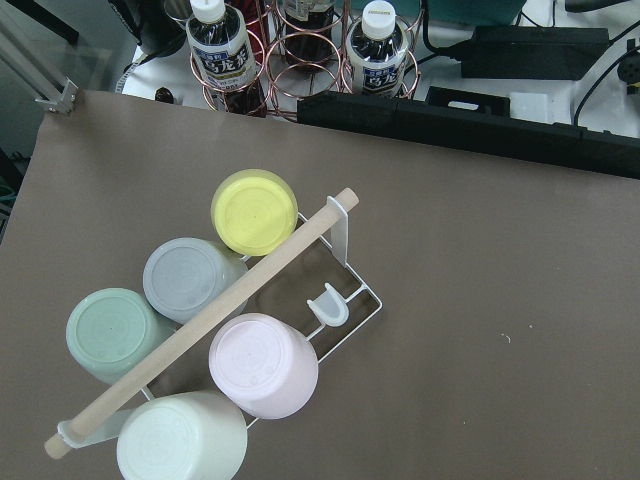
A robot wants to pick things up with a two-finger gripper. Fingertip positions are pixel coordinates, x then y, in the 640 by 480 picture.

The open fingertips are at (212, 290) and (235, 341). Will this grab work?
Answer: Yes

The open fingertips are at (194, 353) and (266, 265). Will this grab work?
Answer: No

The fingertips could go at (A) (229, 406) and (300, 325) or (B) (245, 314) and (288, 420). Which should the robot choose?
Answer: A

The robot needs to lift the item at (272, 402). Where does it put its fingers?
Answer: [[225, 408], [305, 325]]

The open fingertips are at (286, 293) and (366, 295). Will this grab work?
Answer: No

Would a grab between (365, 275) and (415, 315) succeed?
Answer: No

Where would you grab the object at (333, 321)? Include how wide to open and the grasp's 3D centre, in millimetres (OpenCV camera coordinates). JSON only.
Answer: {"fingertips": [[309, 331], [351, 291]], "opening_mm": 43, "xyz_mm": [7, 50, 341]}

